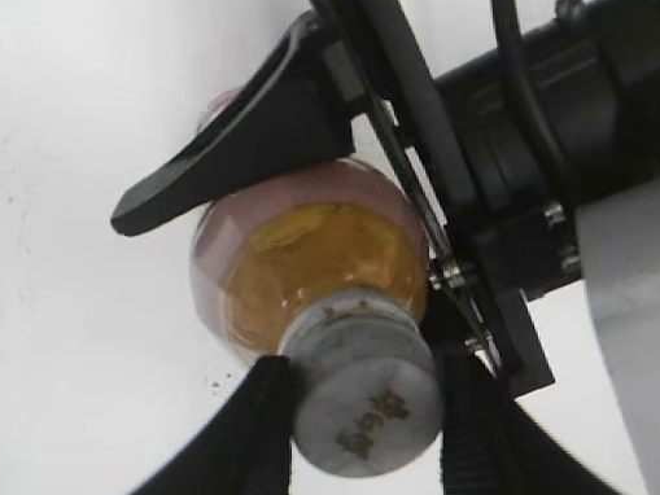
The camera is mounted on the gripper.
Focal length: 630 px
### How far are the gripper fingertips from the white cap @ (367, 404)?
~0.006 m

